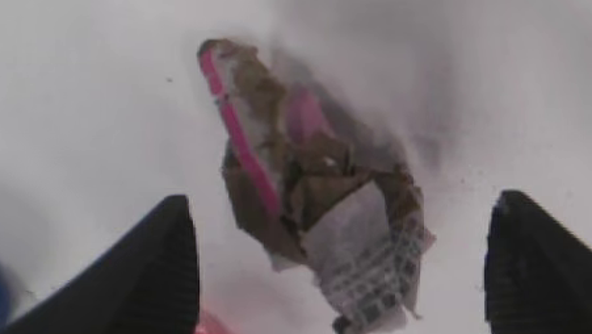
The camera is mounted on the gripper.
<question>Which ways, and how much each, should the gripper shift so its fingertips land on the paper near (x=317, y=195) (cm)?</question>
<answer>0.4 cm left; 0.5 cm up; 0.1 cm back</answer>
